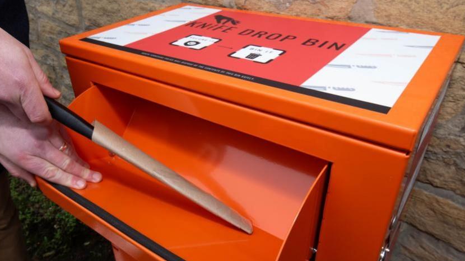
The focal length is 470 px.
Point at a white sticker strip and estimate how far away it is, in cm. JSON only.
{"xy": [374, 67], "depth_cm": 65.1}
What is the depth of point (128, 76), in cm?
75.8
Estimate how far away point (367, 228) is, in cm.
58.6
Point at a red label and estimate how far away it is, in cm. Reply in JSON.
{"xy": [257, 41], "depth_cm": 78.8}
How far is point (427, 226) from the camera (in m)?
0.973
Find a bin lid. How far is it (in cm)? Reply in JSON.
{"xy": [287, 65], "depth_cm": 68.4}
